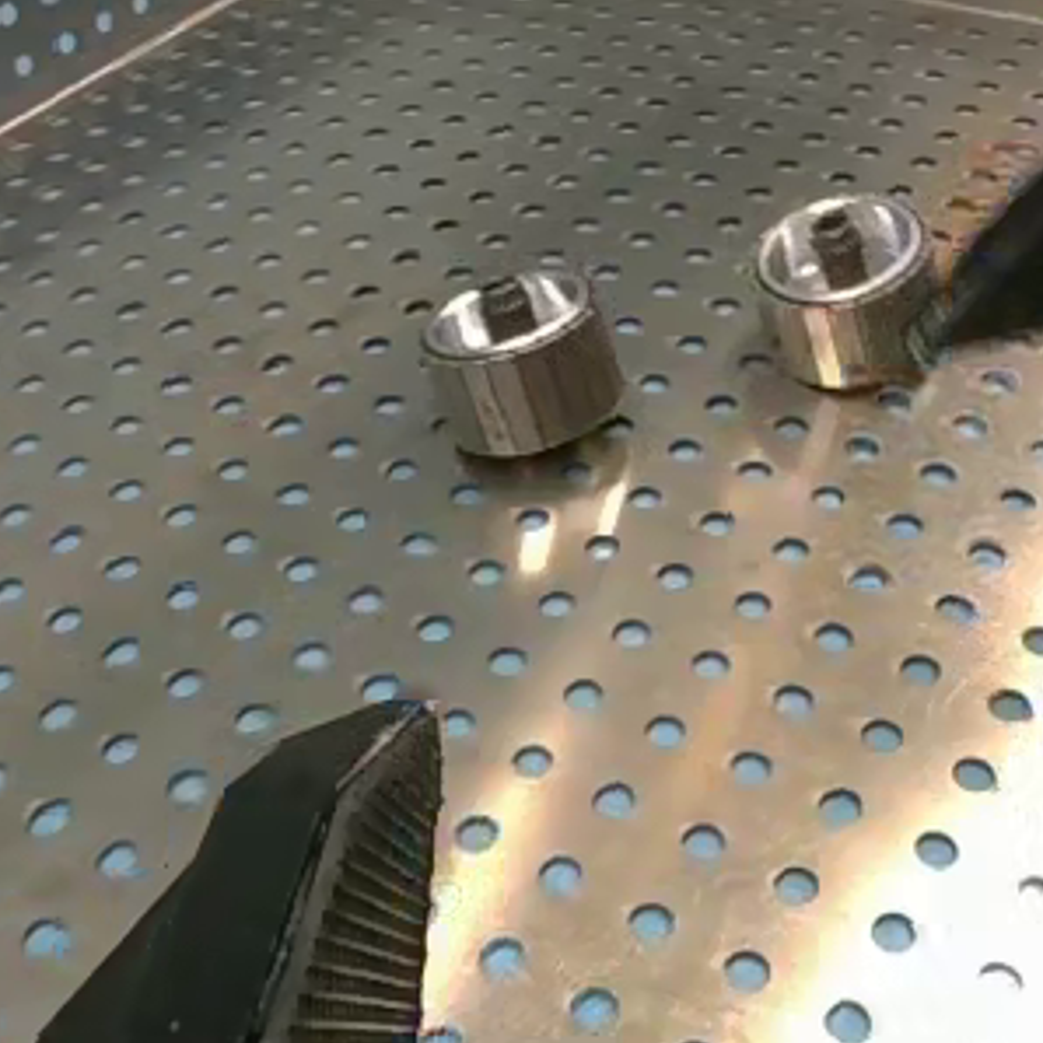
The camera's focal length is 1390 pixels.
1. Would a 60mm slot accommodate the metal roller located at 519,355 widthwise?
Yes
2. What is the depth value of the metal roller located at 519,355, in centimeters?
Approx. 27.0cm
